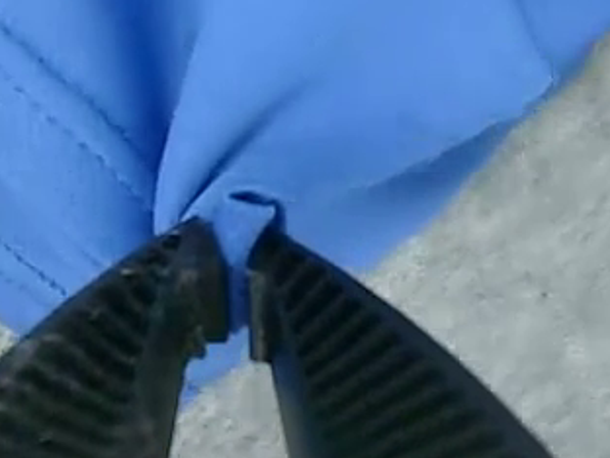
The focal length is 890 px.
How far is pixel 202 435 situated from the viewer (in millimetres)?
223

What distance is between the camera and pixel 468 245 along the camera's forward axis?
0.683ft

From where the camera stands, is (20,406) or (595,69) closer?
(20,406)

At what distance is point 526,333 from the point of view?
22.1 cm

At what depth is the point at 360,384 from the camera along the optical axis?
0.101 meters

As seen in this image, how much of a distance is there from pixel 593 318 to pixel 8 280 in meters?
0.136

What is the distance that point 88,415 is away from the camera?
3.76 inches

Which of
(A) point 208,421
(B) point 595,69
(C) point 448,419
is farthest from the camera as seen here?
(A) point 208,421

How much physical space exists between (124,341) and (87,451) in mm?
18

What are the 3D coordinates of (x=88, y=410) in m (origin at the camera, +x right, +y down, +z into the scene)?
(-0.023, 0.019, 0.096)

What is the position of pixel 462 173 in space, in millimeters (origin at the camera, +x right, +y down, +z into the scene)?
(33, -12, 188)

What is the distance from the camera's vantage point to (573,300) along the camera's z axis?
21.8cm

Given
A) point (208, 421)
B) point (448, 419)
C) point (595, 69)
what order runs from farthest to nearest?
point (208, 421)
point (595, 69)
point (448, 419)

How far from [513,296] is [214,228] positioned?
0.103 m

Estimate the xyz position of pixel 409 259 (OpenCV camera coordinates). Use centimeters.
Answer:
(2.4, 0.7, 20.8)

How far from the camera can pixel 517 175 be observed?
201 millimetres

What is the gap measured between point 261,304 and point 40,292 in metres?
0.076

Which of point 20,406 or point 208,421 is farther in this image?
point 208,421

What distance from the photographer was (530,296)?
216 millimetres

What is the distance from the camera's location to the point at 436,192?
0.190m
